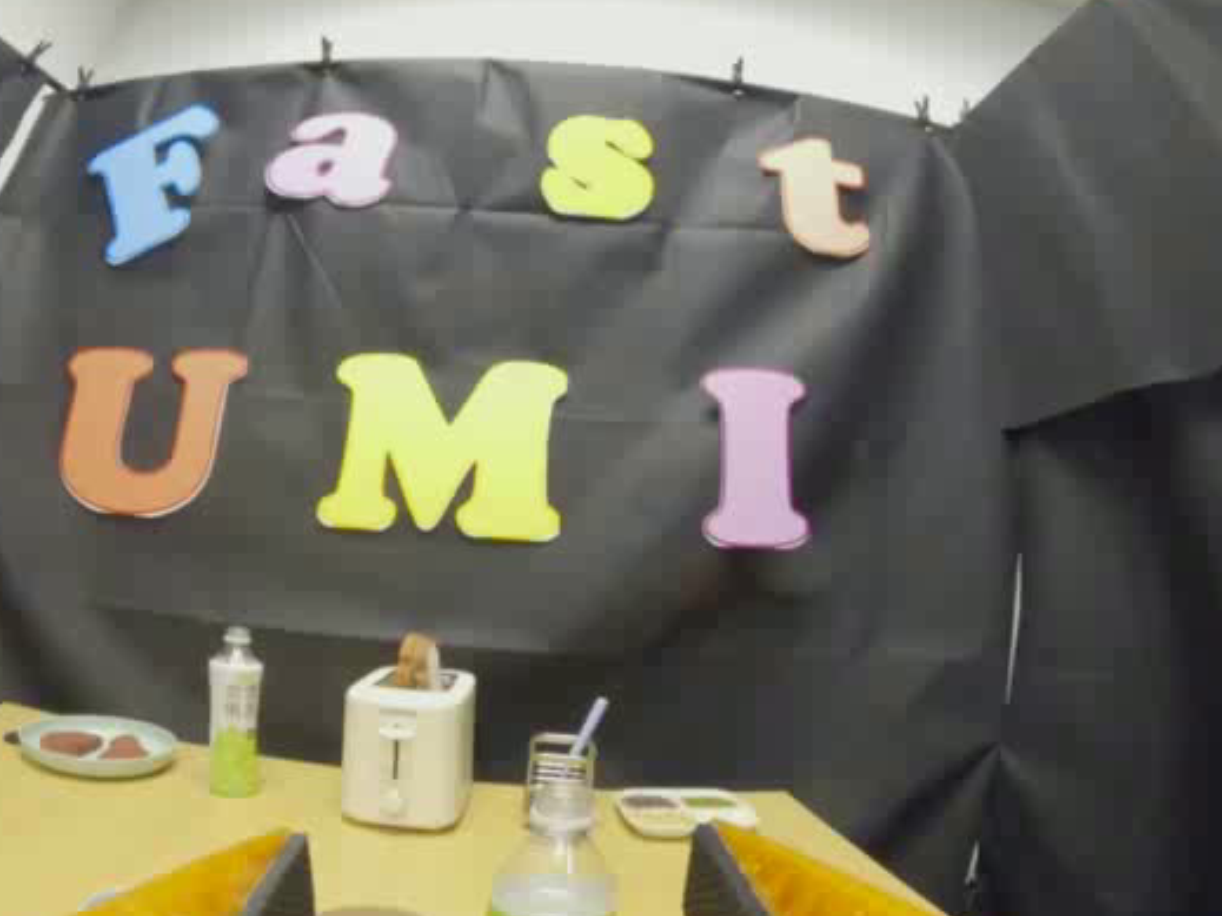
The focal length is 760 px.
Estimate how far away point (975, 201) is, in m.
1.052
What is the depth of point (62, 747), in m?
0.761
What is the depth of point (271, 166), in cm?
112.8
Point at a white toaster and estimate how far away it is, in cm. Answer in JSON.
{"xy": [403, 719], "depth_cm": 72.7}
